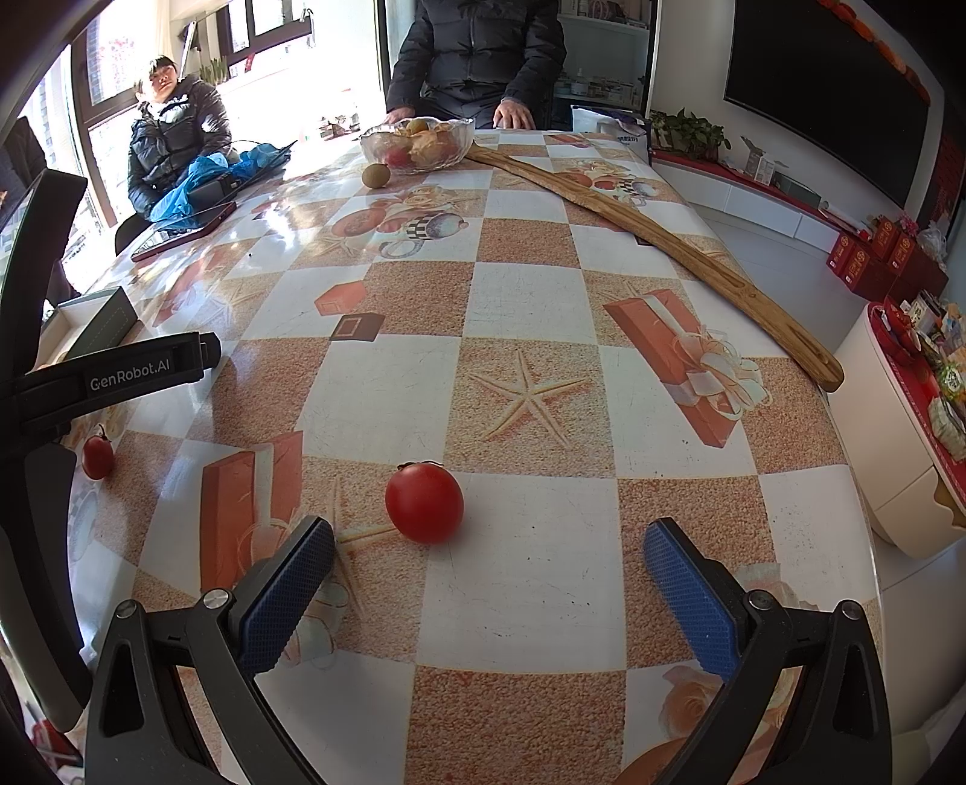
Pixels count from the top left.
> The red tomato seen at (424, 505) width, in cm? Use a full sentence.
Width-wise, the red tomato seen at (424, 505) comes in at 2.3 cm.
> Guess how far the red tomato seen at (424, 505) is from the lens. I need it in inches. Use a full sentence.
The estimated depth of the red tomato seen at (424, 505) from the camera is 3.9 in.
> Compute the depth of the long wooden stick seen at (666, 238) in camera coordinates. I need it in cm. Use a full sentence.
The long wooden stick seen at (666, 238) has a depth from the camera of 20.8 cm.
